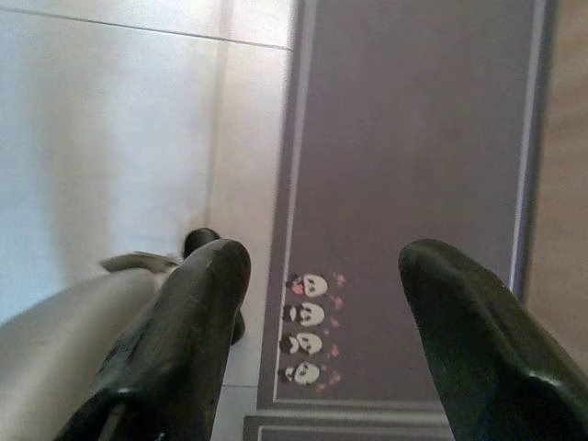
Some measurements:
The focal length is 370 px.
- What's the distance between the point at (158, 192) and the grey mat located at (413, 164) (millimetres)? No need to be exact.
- about 418 millimetres
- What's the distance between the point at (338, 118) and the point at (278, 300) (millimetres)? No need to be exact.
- about 316 millimetres
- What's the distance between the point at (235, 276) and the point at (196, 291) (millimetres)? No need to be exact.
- about 20 millimetres
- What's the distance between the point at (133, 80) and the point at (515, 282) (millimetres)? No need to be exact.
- about 711 millimetres
